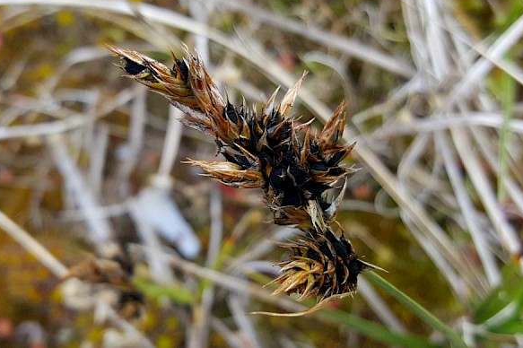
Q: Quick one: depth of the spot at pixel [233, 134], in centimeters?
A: 5.7 centimeters
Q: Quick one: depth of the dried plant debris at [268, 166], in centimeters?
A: 5.8 centimeters
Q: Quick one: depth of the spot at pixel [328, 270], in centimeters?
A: 5.8 centimeters
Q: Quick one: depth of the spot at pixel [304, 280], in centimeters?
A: 5.8 centimeters
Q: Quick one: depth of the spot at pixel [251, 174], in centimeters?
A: 5.7 centimeters
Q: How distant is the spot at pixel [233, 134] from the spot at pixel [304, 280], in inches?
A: 0.6 inches
